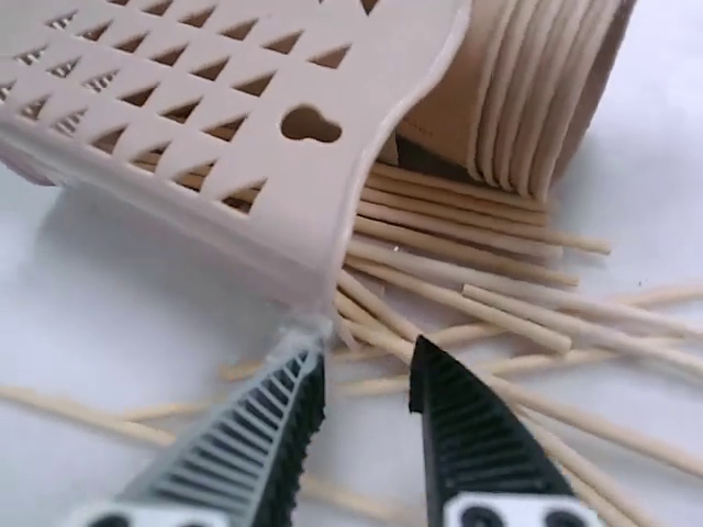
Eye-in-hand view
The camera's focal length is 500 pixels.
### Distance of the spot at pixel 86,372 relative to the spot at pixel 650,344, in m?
I'd say 0.182 metres.

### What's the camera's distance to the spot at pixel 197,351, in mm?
It's roughly 168 millimetres from the lens.

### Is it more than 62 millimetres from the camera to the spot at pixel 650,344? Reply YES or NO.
YES.

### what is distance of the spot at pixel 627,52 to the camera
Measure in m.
I'd estimate 0.176 metres.

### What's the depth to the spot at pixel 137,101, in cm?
It's roughly 13.7 centimetres from the lens.

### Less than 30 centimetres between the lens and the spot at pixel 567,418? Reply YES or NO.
YES.

